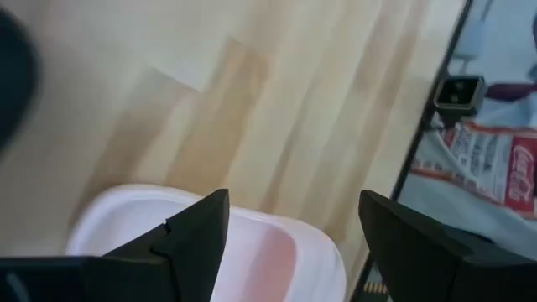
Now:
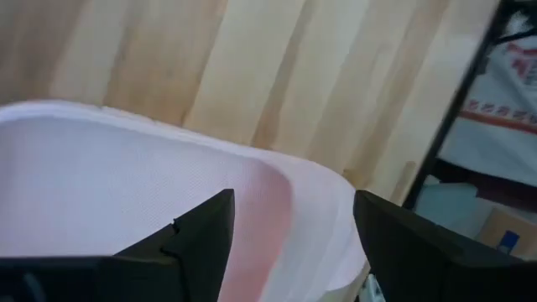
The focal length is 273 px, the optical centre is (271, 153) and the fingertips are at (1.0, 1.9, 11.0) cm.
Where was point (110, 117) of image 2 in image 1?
[174, 196]
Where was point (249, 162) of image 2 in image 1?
[263, 226]
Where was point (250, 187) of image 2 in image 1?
[260, 244]
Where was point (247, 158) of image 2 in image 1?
[261, 223]
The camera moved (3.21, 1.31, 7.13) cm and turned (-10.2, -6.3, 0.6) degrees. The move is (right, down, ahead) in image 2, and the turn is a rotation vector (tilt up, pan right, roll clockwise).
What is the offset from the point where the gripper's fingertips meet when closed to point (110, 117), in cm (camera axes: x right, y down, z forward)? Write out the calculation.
In image 1: (174, 196)
Lens distortion: small
Corrected for the turn = (174, 196) rotated by (10.2, 6.3, -0.6) degrees = (208, 147)
Disparity in x = 208 - 110 = 98 px
Pixels from centre = 208 - 271 = -63 px
Depth = (focal length × move right - pixels from centre × move ahead) / disparity = (273 × 3.21 - (-63) × 7.13) / 98 = (876.33 - (-449.19)) / 98 = 1325.52 / 98 = 13.5 cm
Right of the camera = (x - centre x) × depth / focal length = (110 - 271) × 13.5 / 273 = -8.0 cm
Down from the camera = (y - centre y) × depth / focal length = (117 - 153) × 13.5 / 273 = -1.8 cm
Offset = (right, down, depth) - fingertips = (-8.0, -1.8, 13.5) - (1.0, 1.9, 11.0) = (-9.0, -3.7, 2.5) cm
Is that point where the fingertips would close? no
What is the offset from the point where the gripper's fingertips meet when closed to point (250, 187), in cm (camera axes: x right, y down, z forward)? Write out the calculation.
In image 1: (260, 244)
Lens distortion: small
Corrected for the turn = (260, 244) rotated by (10.2, 6.3, -0.6) degrees = (291, 193)
Disparity in x = 291 - 250 = 41 px
Pixels from centre = 291 - 271 = 20 px
Depth = (focal length × move right - pixels from centre × move ahead) / disparity = (273 × 3.21 - 20 × 7.13) / 41 = (876.33 - 142.6) / 41 = 733.73 / 41 = 17.9 cm
Right of the camera = (x - centre x) × depth / focal length = (250 - 271) × 17.9 / 273 = -1.4 cm
Down from the camera = (y - centre y) × depth / focal length = (187 - 153) × 17.9 / 273 = 2.2 cm
Offset = (right, down, depth) - fingertips = (-1.4, 2.2, 17.9) - (1.0, 1.9, 11.0) = (-2.4, 0.3, 6.9) cm
Is that point where the fingertips would close? no
